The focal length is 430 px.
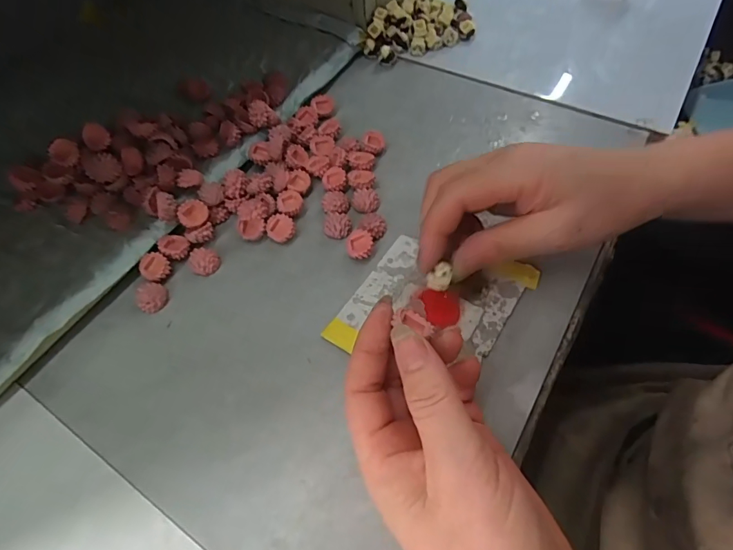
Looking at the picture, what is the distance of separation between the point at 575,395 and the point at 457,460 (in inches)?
12.97

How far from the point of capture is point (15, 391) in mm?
258

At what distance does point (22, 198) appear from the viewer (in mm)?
313

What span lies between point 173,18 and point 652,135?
20.08 inches

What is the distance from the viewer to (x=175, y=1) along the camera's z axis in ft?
1.598

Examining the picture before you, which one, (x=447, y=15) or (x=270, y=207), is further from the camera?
(x=447, y=15)

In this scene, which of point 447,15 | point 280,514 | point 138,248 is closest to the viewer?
point 280,514

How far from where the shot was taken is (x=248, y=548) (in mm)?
208

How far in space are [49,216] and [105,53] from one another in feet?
0.678

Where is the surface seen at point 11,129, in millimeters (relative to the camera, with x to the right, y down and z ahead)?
(-312, -128, 377)

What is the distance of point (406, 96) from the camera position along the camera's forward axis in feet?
1.272

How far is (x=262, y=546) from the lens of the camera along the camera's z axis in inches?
8.20

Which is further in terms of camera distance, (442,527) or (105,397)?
(105,397)

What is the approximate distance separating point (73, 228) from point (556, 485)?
1.390 feet

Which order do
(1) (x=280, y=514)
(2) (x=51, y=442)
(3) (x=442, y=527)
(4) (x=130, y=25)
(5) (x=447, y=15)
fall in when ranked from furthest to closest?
(4) (x=130, y=25) → (5) (x=447, y=15) → (2) (x=51, y=442) → (1) (x=280, y=514) → (3) (x=442, y=527)

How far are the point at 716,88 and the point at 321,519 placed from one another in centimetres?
81.0

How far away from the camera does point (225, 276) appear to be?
29.5cm

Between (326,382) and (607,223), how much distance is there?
0.178 metres

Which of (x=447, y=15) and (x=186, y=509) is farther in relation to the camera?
(x=447, y=15)

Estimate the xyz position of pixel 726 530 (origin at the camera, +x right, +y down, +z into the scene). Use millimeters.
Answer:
(158, 112, 188)

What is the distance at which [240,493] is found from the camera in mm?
220

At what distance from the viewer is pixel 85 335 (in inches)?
10.86

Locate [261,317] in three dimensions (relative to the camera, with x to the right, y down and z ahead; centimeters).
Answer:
(-6.7, 2.8, 27.6)
